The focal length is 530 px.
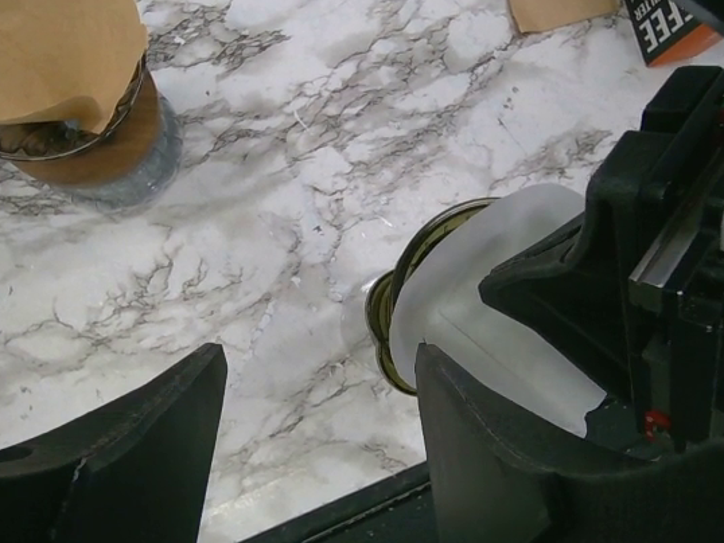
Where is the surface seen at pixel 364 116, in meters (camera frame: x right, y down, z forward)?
(0.001, -0.134, 0.461)

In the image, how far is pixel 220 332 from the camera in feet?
1.361

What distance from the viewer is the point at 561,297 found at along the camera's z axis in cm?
18.3

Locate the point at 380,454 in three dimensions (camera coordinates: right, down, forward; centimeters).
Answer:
(1.5, 15.0, 42.6)

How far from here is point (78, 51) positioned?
0.259 metres

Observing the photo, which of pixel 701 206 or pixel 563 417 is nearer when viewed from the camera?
pixel 701 206

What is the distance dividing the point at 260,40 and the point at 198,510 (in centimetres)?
42.3

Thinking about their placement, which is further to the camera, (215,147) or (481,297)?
(215,147)

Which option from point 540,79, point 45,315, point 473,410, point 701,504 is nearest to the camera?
point 701,504

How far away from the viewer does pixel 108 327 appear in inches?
15.74

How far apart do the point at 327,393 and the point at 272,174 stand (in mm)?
186

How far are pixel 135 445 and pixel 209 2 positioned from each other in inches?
18.07

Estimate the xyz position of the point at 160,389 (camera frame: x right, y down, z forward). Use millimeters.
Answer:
(-41, 24, 104)

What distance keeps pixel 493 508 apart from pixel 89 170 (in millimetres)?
312

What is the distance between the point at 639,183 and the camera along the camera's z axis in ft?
0.381

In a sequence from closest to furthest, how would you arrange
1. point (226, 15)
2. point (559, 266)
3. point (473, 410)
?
point (473, 410), point (559, 266), point (226, 15)

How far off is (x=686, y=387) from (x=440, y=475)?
0.070m

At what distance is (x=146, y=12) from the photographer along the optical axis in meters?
0.438

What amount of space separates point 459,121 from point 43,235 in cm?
35.9

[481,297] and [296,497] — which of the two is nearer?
[481,297]

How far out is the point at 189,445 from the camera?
0.361 feet

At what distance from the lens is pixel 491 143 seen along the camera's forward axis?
48.0 cm

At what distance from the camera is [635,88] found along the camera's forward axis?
1.694 ft
